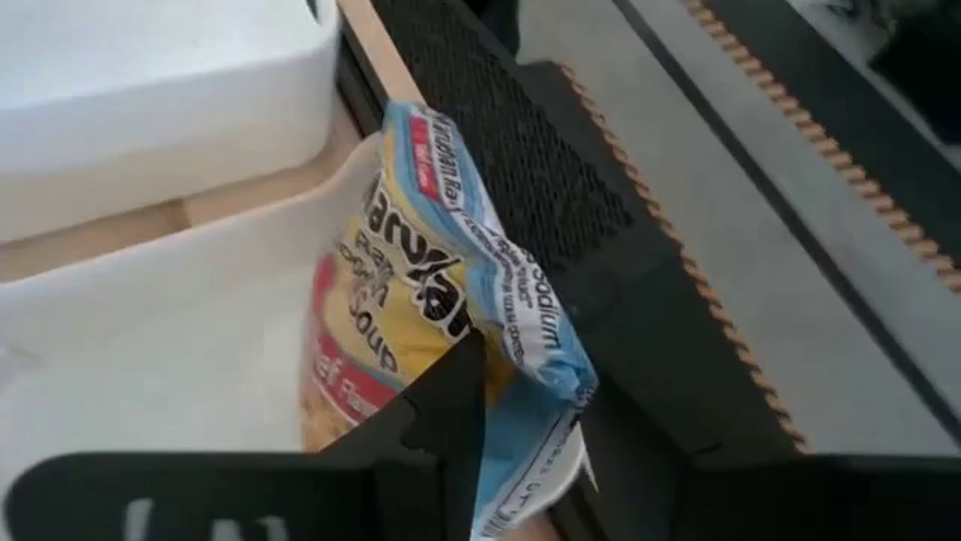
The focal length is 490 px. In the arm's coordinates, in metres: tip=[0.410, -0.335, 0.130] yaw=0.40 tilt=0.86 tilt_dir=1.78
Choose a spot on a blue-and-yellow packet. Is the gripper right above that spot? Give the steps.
Blue-and-yellow packet: at (443, 278)
Spot straight below the gripper: (534, 356)
Error right in the image ≈ -0.021 m
Error up in the image ≈ 0.017 m
Image right, in the arm's axes = (cos(yaw), sin(yaw)) = (cos(0.40), sin(0.40)) = (0.921, 0.389)
Image up, in the arm's axes = (-sin(yaw), cos(yaw)) = (-0.389, 0.921)
Move = error right × image right + error up × image up = -0.021 × (0.921, 0.389) + 0.017 × (-0.389, 0.921) = (-0.026, 0.007) m
Goal = tip + move = (0.410, -0.335) + (-0.026, 0.007) = (0.384, -0.328) m
Length of the move = √((-0.026)² + 0.007²) = 0.027 m
Lined up (within 0.02 m)? 0.027 ≥ 0.02, so no
